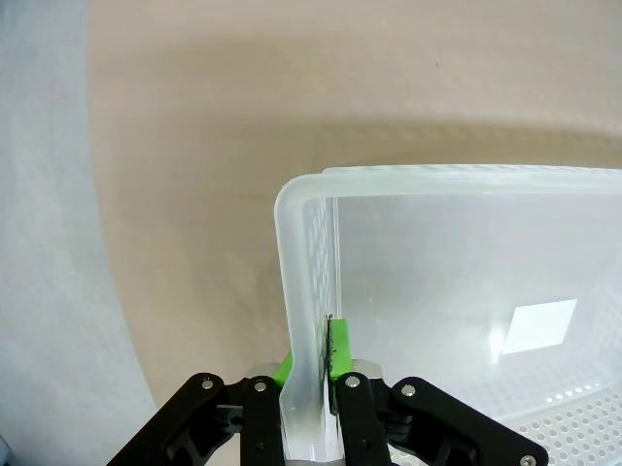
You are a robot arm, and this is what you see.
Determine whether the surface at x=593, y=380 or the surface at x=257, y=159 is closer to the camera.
The surface at x=257, y=159, I think.

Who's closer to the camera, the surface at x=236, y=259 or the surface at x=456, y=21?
That would be the surface at x=456, y=21.

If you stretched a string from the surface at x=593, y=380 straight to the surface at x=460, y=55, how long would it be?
24.8 cm or so.

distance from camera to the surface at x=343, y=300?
18.0 cm.

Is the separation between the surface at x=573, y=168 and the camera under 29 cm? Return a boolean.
True

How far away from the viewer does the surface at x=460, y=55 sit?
Estimated at 13.3 cm.

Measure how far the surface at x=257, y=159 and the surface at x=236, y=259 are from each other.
Close to 5.2 cm.

